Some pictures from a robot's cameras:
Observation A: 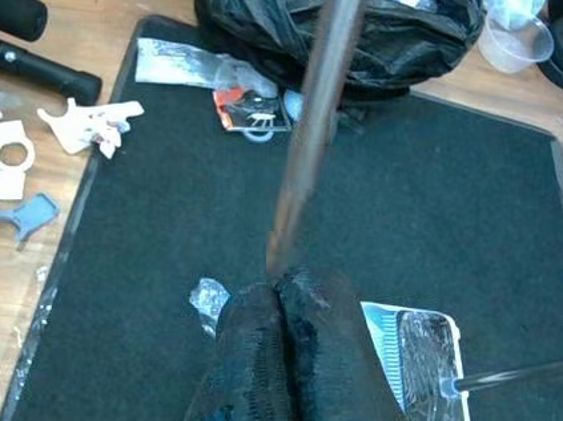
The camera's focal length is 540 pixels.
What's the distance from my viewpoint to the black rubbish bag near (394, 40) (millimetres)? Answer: ~873 mm
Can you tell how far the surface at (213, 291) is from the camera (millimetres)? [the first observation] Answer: ~767 mm
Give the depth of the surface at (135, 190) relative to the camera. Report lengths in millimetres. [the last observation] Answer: ~800 mm
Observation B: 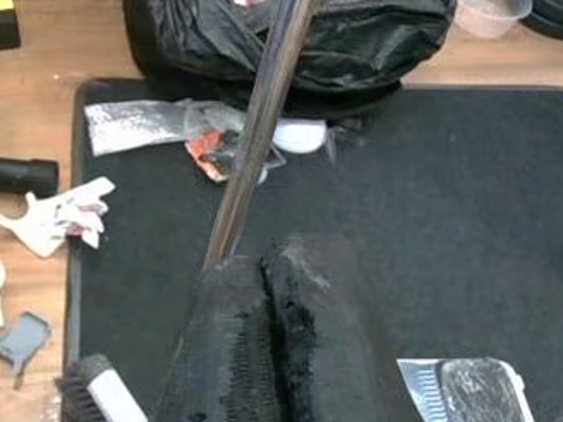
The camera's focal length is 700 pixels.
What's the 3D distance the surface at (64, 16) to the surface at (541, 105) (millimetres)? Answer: ~828 mm
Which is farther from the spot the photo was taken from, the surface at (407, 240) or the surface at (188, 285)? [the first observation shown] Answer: the surface at (407, 240)
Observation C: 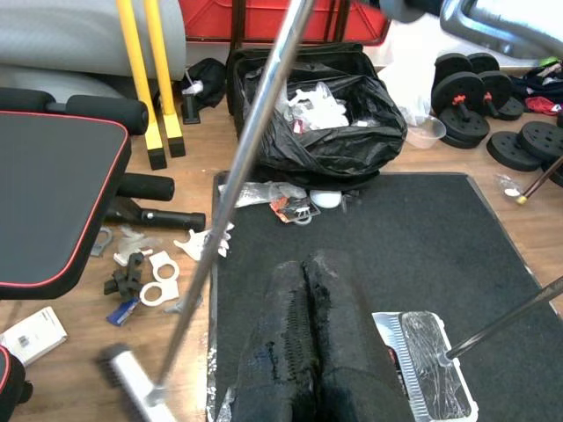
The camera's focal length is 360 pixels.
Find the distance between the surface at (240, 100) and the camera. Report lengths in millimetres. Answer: ~1002 mm
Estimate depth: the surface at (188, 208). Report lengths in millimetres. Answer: ~1010 mm
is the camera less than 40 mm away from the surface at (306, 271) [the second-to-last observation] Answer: no
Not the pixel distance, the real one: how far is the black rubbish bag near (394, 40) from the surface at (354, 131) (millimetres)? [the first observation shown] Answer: ~169 mm
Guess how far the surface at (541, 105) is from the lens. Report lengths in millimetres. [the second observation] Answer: ~1211 mm
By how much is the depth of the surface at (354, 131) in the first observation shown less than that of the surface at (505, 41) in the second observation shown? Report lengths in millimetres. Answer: 345 mm
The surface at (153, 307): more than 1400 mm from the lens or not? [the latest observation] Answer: no
